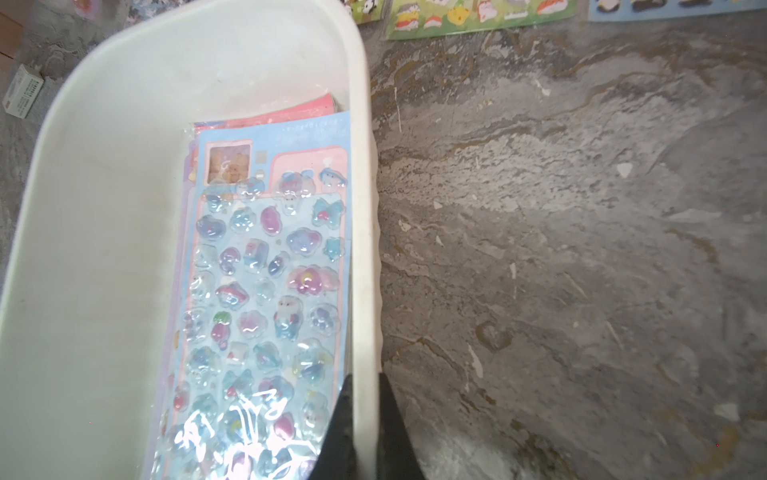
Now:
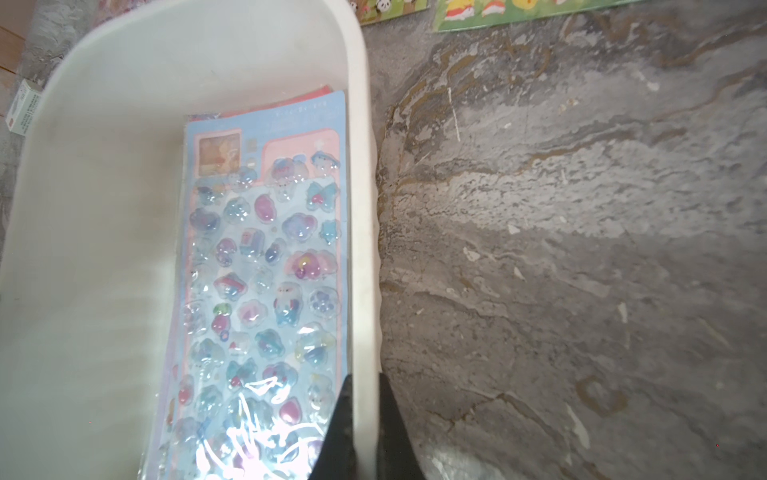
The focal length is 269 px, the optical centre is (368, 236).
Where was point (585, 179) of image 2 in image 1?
[492, 165]
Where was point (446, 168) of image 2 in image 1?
[389, 154]
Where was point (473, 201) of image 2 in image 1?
[408, 181]
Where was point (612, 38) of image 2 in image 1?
[519, 52]
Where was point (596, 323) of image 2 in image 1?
[493, 279]
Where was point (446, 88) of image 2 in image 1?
[393, 87]
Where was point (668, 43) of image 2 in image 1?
[558, 58]
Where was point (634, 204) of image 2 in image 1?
[526, 185]
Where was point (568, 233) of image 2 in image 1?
[477, 208]
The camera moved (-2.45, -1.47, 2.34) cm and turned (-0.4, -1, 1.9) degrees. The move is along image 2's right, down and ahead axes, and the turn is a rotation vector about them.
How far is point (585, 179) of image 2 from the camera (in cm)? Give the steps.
Same point in image 1: (492, 165)
Lens distortion: small
Corrected for the turn = (492, 165) rotated by (0.4, 1, -1.9) degrees = (495, 158)
Parallax in x = 495 − 585 = -90 px
Pixels from centre = 495 − 368 = 127 px
Depth = (focal length × move right − pixels from centre × move ahead) ÷ parallax = (269 × (-2.45) − 127 × 2.34) ÷ (-90) = (-659.05 − 297.18) ÷ (-90) = -956.23 ÷ (-90) = 10.6 cm
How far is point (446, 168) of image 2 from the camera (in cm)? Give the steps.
Same point in image 1: (389, 154)
Lens distortion: small
Corrected for the turn = (389, 154) rotated by (0.4, 1, -1.9) degrees = (391, 151)
Parallax in x = 391 − 446 = -55 px
Pixels from centre = 391 − 368 = 23 px
Depth = (focal length × move right − pixels from centre × move ahead) ÷ parallax = (269 × (-2.45) − 23 × 2.34) ÷ (-55) = (-659.05 − 53.82) ÷ (-55) = -712.87 ÷ (-55) = 13.0 cm
